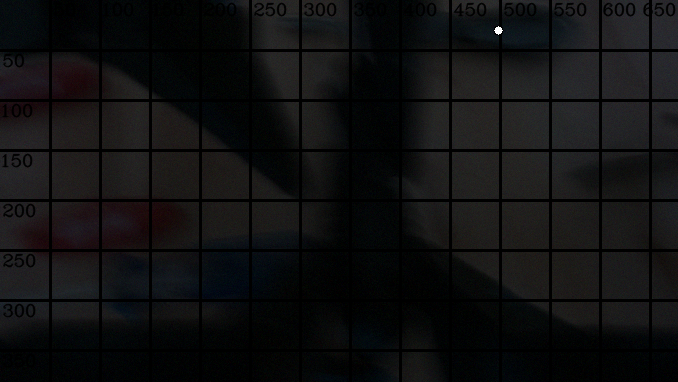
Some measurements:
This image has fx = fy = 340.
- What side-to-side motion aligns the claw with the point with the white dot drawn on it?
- 95 millimetres right
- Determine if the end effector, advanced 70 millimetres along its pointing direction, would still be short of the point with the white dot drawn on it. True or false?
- True
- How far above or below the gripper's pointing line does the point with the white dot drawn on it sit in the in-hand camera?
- 77 millimetres up
